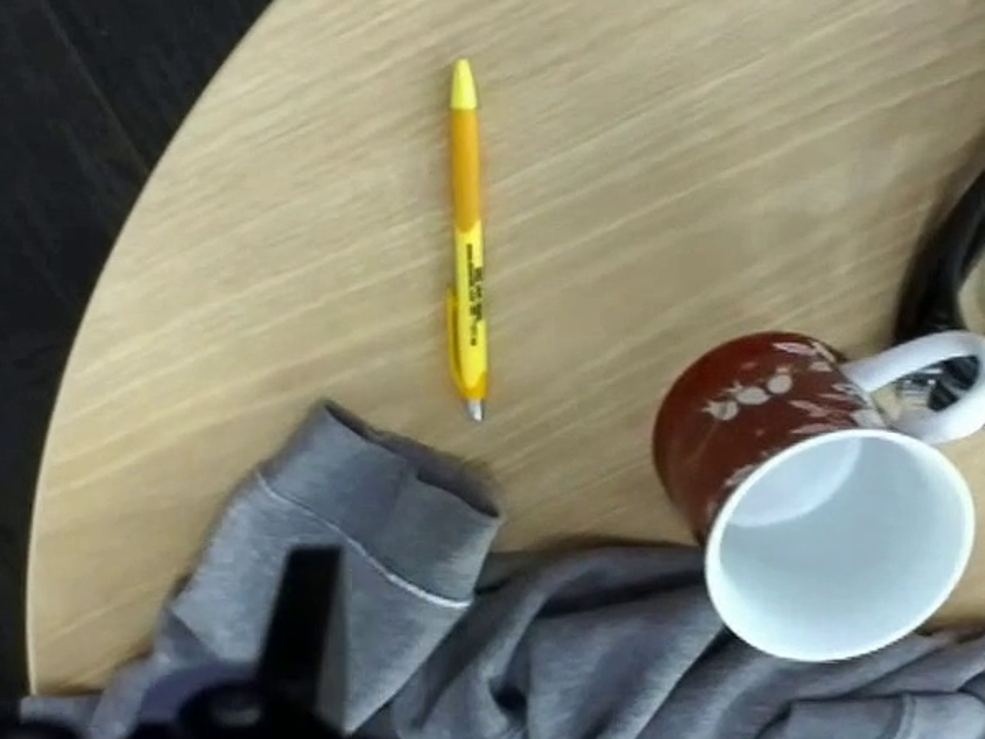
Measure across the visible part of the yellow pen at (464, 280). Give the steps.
Physical size ≈ 13.5 cm
Opposite edges: (456, 63), (470, 415)
Apparent size = √((470 − 456)² + (415 − 63)²) = 352 px
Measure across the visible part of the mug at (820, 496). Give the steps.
Physical size ≈ 10.4 cm
Opposite edges: (670, 498), (971, 495)
Apparent size = √((971 − 670)² + (498 − 495)²) = 301 px
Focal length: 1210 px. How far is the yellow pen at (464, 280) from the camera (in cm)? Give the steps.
Distance from the camera = focal length × physical size ÷ apparent size = 1210 × 13.5 ÷ 352 = 46.4 cm
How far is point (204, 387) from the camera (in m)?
0.475
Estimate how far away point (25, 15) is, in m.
1.024
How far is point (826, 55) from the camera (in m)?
0.436
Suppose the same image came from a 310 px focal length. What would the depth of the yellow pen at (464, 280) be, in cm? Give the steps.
Distance from the camera = focal length × physical size ÷ apparent size = 310 × 13.5 ÷ 352 = 11.9 cm
